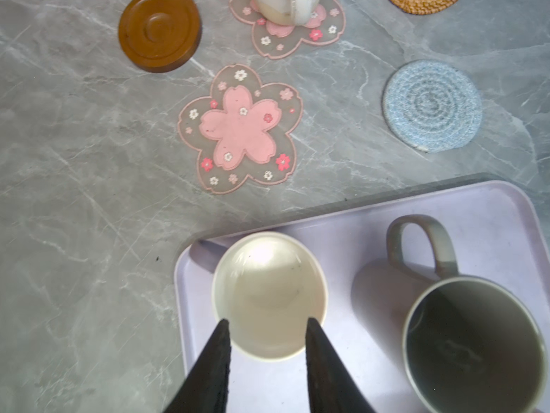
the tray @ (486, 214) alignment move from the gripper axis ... right by 24 cm; down by 4 cm
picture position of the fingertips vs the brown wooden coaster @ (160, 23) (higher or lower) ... lower
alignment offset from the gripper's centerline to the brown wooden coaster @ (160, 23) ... left by 14 cm; up by 14 cm
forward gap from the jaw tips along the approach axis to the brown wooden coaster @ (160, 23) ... 32 cm
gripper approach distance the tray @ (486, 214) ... 16 cm
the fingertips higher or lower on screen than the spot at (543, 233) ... lower
